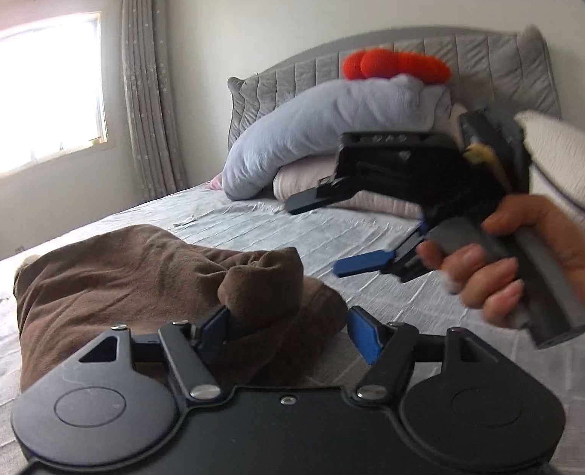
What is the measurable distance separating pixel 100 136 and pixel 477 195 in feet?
8.37

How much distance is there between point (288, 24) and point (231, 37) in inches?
19.89

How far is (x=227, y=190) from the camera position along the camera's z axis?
39.28 inches

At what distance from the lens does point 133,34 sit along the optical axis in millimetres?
1646

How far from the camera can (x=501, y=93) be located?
678 mm

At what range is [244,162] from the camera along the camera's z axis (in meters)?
0.89

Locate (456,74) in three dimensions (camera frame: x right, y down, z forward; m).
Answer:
(0.594, -0.595, 0.774)

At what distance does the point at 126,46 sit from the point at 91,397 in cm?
262.5

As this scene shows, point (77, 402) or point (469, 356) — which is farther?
point (469, 356)

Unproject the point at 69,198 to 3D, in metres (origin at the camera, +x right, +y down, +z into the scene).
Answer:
(-1.714, -0.314, 1.666)

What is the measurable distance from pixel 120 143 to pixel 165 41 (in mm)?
1034

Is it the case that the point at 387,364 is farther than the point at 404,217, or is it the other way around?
the point at 404,217

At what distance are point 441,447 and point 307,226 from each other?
0.58 meters

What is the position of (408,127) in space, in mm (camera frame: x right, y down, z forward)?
(233, -222, 508)

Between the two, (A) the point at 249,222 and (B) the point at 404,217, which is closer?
(B) the point at 404,217

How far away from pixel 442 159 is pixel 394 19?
47.53 inches

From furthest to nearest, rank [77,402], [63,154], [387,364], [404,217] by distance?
[63,154], [404,217], [387,364], [77,402]

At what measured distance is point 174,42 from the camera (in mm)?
1894

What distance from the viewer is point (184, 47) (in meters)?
1.84

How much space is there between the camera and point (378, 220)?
0.59 metres

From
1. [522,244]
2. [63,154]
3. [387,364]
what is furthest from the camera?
[63,154]

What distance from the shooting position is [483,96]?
0.73 meters

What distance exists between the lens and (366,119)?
55.0cm
